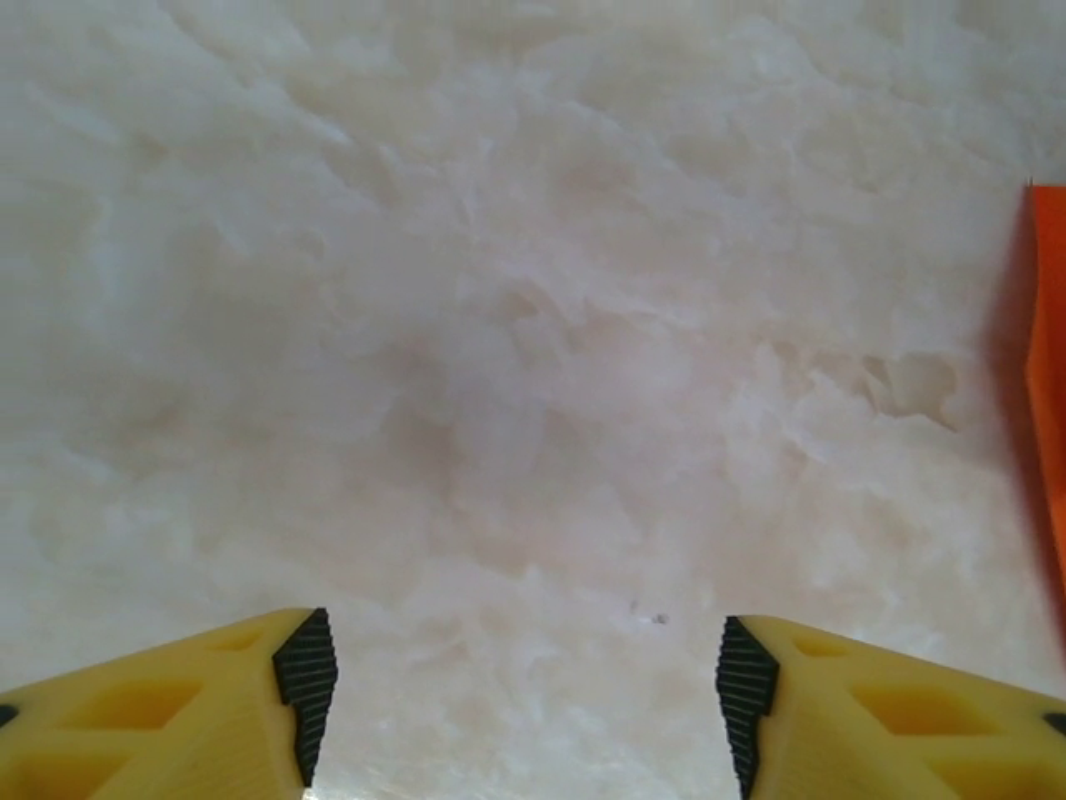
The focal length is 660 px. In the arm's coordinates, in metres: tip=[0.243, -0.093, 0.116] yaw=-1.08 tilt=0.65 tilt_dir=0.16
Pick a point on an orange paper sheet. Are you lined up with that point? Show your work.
Orange paper sheet: at (1045, 375)
Going straight down, the gripper lands at: (440, 573)
Gap right in the picture ≈ 0.208 m
Gap up in the picture ≈ 0.067 m
Picture right, in the arm's axes = (cos(yaw), sin(yaw)) = (cos(-1.08), sin(-1.08)) = (0.471, -0.882)
Picture up, in the arm's axes = (-sin(yaw), cos(yaw)) = (0.882, 0.471)
Move = gap right · picture right + gap up · picture up = 0.208 · (0.471, -0.882) + 0.067 · (0.882, 0.471) = (0.157, -0.152) m
New position = tip + move = (0.243, -0.093) + (0.157, -0.152) = (0.400, -0.245) m
Length of the move = √(0.157² + (-0.152)²) = 0.219 m
Lined up (within 0.02 m)? 0.219 ≥ 0.02, so no
